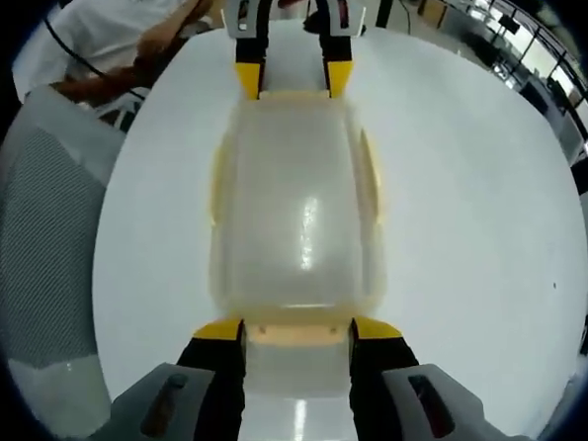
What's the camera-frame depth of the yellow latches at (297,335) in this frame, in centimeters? 11.0 centimeters
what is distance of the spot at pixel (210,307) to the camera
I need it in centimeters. 12.4 centimeters
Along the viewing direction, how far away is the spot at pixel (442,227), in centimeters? 13.7 centimeters
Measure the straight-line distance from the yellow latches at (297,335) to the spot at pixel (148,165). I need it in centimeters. 19.2 centimeters
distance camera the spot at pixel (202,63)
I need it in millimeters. 207 millimeters
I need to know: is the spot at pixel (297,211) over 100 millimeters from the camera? yes
